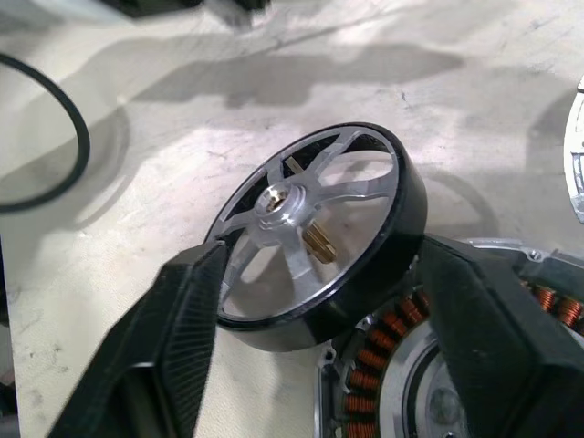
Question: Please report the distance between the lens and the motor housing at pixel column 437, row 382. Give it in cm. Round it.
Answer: The motor housing at pixel column 437, row 382 sits about 10 cm away.

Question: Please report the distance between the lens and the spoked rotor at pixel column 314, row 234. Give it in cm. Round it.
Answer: The spoked rotor at pixel column 314, row 234 sits about 12 cm away.

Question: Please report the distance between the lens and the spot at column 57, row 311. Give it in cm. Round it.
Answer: The spot at column 57, row 311 sits about 19 cm away.

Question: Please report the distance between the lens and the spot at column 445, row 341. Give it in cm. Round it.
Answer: The spot at column 445, row 341 sits about 8 cm away.

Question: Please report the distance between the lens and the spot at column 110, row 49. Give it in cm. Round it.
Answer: The spot at column 110, row 49 sits about 34 cm away.

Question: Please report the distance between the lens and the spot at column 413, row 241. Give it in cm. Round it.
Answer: The spot at column 413, row 241 sits about 10 cm away.

